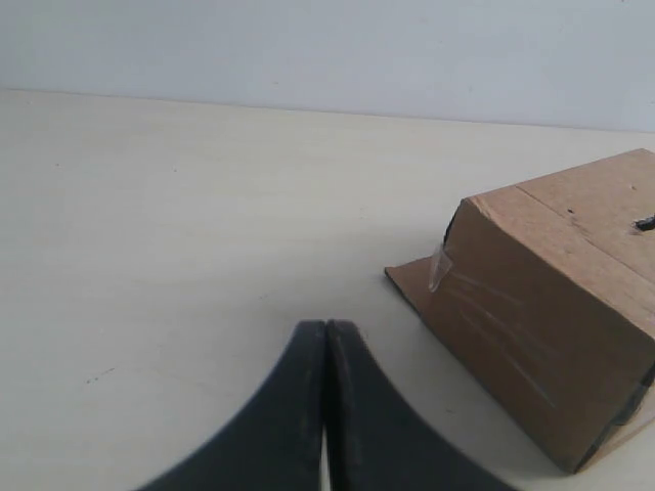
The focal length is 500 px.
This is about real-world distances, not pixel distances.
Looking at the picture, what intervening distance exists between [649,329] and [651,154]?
210 millimetres

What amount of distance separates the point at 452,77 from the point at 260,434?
2.115 ft

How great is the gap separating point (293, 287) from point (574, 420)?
20.3 centimetres

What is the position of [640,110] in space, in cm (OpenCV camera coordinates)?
(42.6, -15.2, 69.0)

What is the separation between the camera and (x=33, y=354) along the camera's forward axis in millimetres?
318

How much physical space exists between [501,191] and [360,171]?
0.783 ft

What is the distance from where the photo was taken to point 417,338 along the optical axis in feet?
1.165

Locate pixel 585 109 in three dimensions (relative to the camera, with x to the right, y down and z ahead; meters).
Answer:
(0.351, -0.152, 0.686)

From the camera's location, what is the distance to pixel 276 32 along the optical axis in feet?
1.997

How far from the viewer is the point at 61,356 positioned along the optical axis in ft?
1.047

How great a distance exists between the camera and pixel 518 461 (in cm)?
28.7

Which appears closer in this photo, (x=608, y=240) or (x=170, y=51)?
(x=608, y=240)

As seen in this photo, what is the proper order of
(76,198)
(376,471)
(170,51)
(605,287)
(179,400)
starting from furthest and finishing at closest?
(170,51) > (76,198) > (179,400) > (605,287) > (376,471)

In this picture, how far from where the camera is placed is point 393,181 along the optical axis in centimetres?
53.5

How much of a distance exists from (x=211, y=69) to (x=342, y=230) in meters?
0.313

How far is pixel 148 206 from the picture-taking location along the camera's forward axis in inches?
18.11

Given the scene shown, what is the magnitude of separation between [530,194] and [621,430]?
5.54 inches

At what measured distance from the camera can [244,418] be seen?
0.248 feet

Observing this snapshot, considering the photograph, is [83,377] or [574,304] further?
[83,377]

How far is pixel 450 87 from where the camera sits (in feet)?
2.168

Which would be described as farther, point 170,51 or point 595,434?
point 170,51

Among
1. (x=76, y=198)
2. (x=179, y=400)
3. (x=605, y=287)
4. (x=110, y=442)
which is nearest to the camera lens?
(x=605, y=287)

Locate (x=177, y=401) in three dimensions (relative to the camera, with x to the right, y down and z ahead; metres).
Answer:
(-0.087, 0.106, 0.300)
